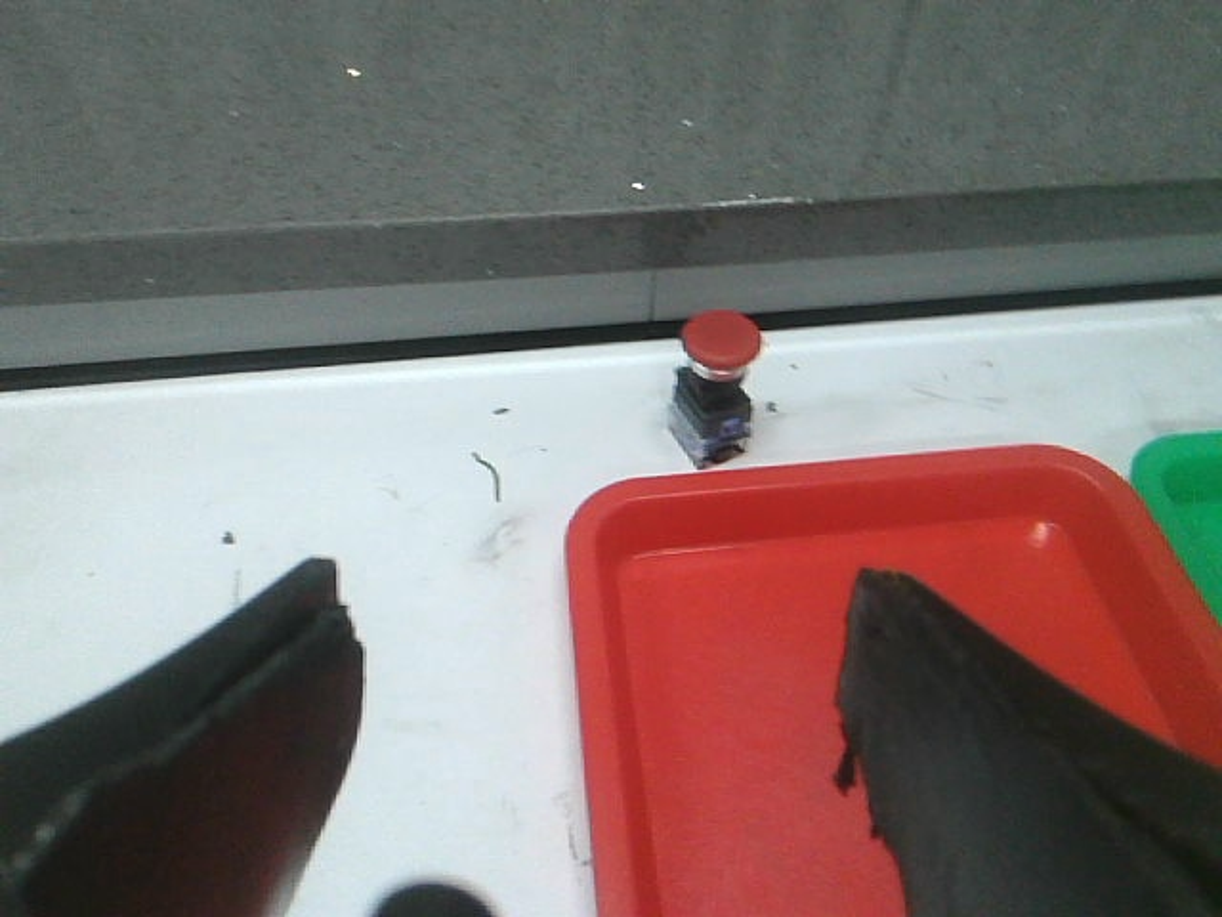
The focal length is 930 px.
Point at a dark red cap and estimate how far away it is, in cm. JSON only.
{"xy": [722, 339], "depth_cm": 43.7}
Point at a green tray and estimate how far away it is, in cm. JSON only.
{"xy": [1177, 469], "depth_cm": 45.4}
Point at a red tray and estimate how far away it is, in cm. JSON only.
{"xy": [711, 577], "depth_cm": 43.4}
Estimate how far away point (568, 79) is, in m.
0.563
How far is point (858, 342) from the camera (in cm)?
54.8
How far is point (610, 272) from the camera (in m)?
0.501
